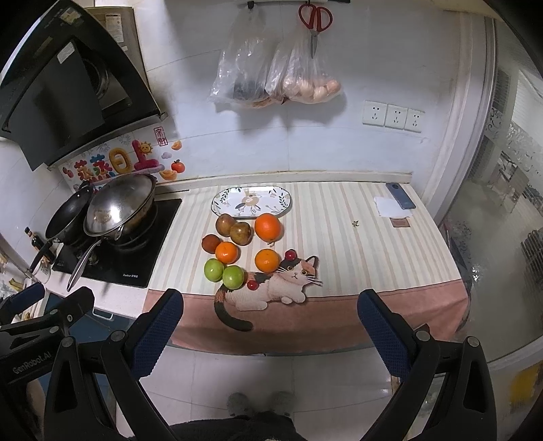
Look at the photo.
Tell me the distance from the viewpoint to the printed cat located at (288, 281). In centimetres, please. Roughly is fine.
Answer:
53 centimetres
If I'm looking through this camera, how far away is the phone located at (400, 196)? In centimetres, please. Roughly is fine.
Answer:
72 centimetres
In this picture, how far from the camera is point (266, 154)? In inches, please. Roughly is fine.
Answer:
29 inches
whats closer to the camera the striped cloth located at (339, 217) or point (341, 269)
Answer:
point (341, 269)
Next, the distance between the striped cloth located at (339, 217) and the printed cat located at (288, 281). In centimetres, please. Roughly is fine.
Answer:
29 centimetres
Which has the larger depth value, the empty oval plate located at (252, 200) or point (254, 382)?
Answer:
point (254, 382)
